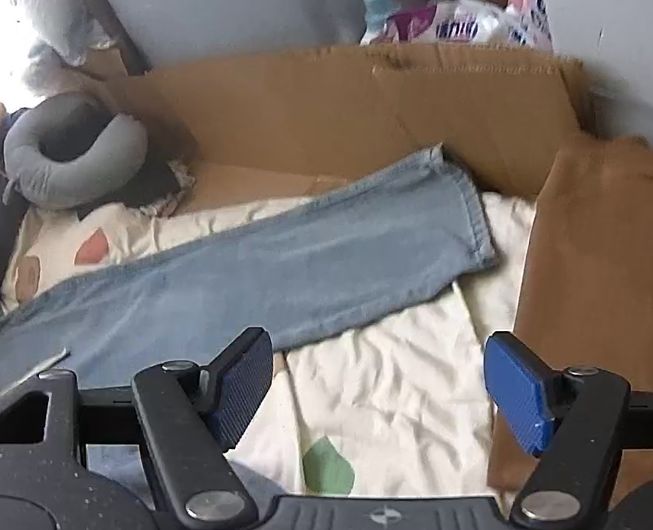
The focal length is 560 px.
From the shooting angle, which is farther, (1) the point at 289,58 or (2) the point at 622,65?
(1) the point at 289,58

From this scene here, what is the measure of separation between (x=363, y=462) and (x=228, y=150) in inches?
25.63

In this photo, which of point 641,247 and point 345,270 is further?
point 345,270

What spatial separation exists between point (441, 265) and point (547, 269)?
183 millimetres

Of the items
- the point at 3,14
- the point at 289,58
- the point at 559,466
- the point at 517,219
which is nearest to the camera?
the point at 559,466

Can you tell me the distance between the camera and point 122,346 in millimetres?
777

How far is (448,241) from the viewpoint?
651mm

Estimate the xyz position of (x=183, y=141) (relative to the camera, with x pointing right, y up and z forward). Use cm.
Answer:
(-28.2, 23.4, 106.5)

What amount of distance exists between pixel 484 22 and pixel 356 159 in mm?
286

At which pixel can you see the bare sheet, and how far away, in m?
[395, 377], 0.587 m

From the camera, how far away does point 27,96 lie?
40.91 inches

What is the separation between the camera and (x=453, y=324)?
592mm

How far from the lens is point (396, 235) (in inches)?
27.74

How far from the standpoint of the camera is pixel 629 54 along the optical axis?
1.512ft

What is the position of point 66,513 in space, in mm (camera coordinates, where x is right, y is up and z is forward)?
(-30, -28, 55)

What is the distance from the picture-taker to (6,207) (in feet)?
3.16

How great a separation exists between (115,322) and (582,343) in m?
0.66

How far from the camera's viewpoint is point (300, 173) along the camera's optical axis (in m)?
0.92
